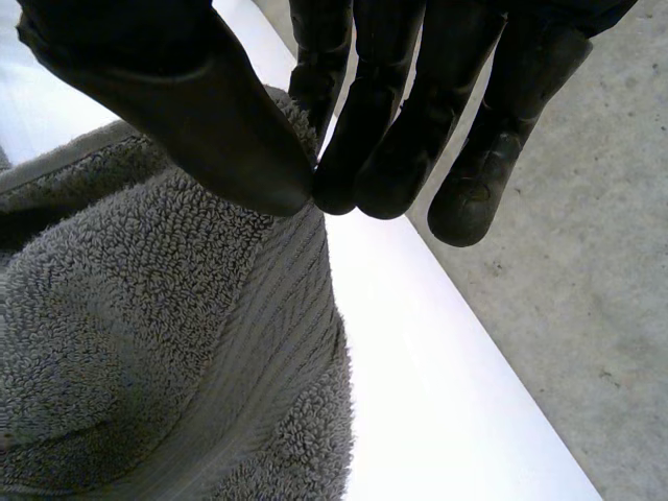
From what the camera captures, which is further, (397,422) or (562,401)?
(562,401)

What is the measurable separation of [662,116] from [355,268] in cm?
42.8

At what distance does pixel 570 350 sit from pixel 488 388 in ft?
0.459

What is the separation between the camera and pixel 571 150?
56.9 cm

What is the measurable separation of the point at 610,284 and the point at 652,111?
22.8 centimetres

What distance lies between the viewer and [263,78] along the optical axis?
71.4 cm

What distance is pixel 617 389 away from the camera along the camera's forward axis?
1.832 feet

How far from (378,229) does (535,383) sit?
1.098ft

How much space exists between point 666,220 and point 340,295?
1.387ft

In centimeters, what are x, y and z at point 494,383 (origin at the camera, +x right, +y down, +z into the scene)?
(23.1, 19.2, 57.6)

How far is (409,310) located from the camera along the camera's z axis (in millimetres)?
556

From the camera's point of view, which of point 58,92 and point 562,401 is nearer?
point 58,92

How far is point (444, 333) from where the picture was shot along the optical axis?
0.573 m

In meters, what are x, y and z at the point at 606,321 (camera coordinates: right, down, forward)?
(0.380, 0.103, 0.560)

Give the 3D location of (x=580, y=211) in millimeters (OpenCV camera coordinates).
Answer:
(349, -50, 568)

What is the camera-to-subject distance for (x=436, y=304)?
608 millimetres

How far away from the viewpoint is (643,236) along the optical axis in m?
0.529

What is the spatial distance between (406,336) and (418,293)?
9.6 centimetres

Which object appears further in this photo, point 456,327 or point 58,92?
point 456,327

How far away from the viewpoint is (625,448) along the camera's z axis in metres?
0.558

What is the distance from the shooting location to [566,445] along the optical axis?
598 mm
